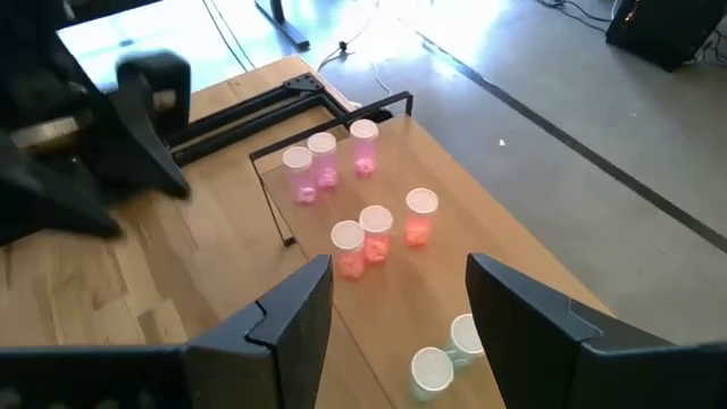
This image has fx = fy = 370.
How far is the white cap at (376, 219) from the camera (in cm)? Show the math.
Actual size ≈ 2.6 cm
Endpoints: (359, 219), (392, 219)
Size in the image = 392 - 359 = 33 px
Depth = focal length * actual size / size in the image = 370 * 2.6 / 33 = 29.2 cm
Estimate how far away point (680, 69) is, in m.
2.152
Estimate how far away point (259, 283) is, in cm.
48.2
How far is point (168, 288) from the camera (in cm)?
47.8
